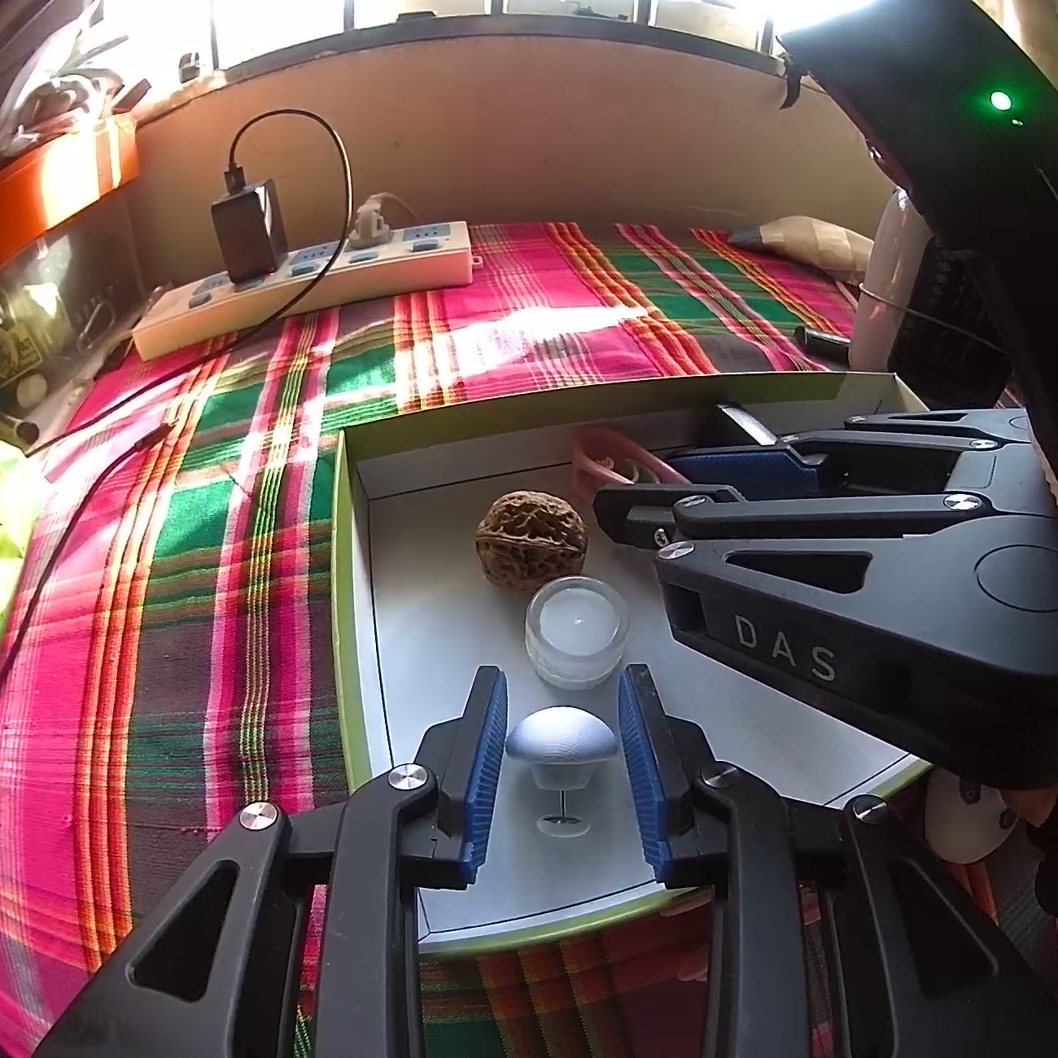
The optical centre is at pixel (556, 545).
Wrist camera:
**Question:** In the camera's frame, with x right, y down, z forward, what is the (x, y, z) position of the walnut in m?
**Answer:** [-0.007, -0.002, 0.133]

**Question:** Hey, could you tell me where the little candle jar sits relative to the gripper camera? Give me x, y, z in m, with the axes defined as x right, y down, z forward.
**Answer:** [0.004, 0.020, 0.127]

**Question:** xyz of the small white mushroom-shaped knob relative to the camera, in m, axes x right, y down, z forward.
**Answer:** [0.000, 0.041, 0.103]

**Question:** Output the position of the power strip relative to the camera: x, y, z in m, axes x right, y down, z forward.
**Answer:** [-0.164, -0.172, 0.252]

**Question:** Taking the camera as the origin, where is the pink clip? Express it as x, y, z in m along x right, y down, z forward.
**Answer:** [0.017, -0.031, 0.165]

